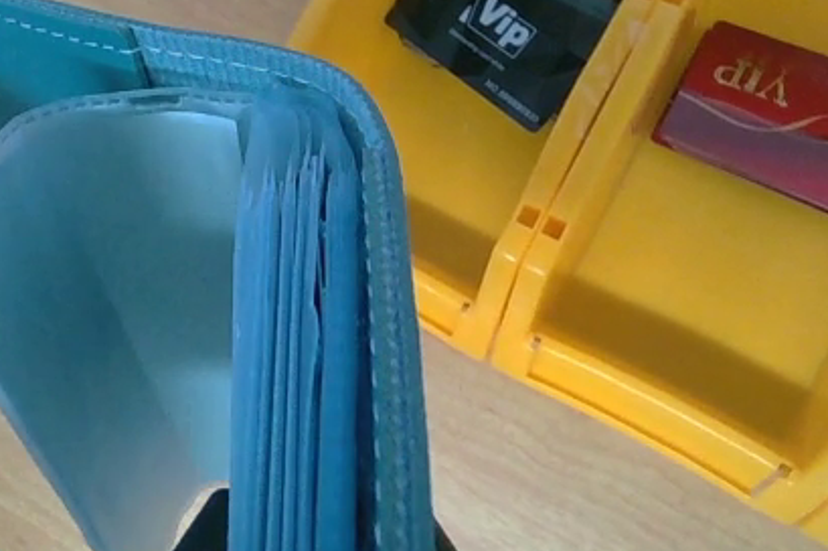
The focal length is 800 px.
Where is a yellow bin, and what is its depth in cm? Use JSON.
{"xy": [482, 177], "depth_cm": 35.7}
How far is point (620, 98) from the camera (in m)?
0.270
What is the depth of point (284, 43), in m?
0.404
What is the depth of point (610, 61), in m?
0.273
